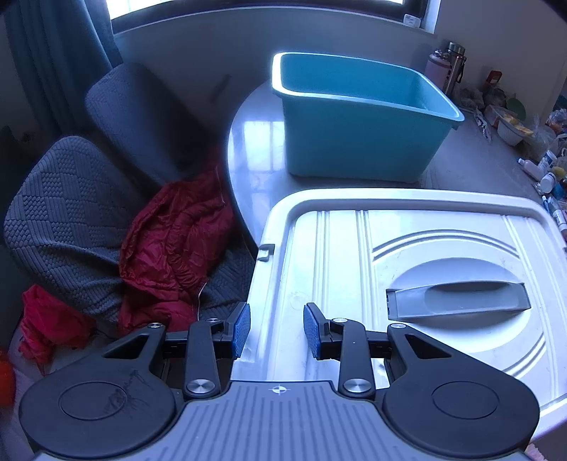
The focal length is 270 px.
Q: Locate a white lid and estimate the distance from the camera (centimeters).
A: (407, 270), 17.1 cm
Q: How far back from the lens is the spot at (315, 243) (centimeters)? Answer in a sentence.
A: The distance from the camera to the spot at (315, 243) comes out to 18.7 cm.
